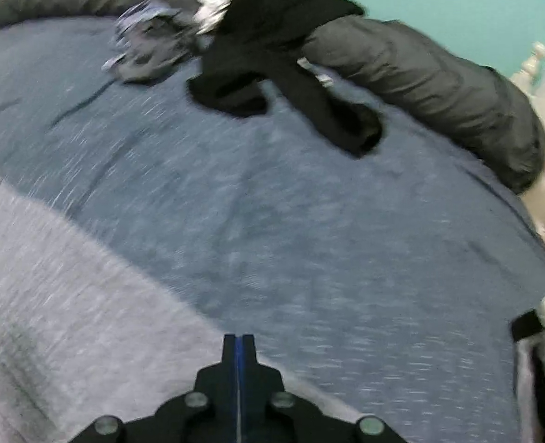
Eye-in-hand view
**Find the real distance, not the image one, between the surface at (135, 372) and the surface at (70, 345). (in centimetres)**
distance from the surface at (135, 372) to the surface at (70, 345) is roughly 4 cm

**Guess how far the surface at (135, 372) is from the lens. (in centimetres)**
The image puts the surface at (135, 372) at a depth of 11 cm.

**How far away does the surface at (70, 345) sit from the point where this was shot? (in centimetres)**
The depth of the surface at (70, 345) is 11 cm.

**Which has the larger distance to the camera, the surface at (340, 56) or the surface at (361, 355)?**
Of the surface at (340, 56) and the surface at (361, 355), the one with the larger depth is the surface at (340, 56).

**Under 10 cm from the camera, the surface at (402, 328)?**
no

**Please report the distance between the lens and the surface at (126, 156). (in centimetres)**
From the look of it, the surface at (126, 156) is 21 cm from the camera.

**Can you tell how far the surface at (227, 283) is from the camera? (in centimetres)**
The surface at (227, 283) sits 17 cm from the camera.

